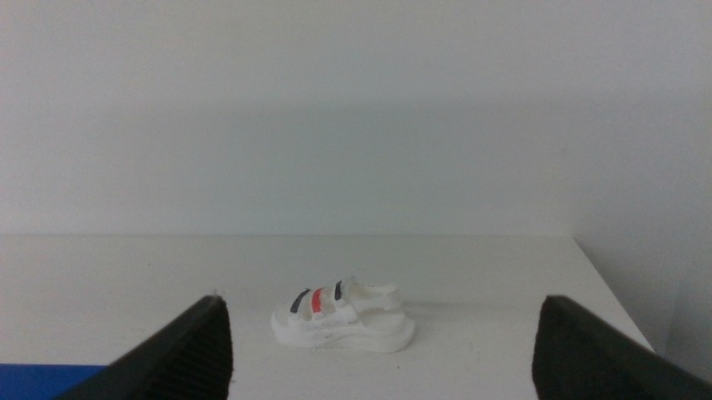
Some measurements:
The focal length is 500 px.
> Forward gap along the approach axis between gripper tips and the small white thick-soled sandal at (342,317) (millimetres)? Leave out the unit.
270
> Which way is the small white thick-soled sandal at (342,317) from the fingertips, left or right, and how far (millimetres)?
left 17
